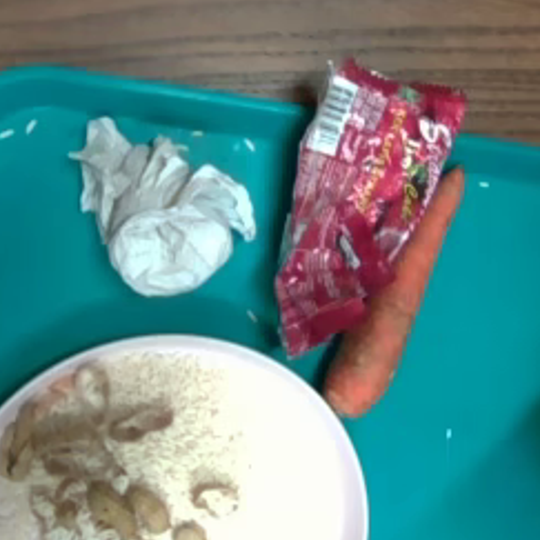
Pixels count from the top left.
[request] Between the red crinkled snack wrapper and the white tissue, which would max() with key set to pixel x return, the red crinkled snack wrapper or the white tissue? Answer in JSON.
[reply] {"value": "the red crinkled snack wrapper"}
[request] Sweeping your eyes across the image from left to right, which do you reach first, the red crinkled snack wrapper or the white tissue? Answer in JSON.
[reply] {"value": "the white tissue"}
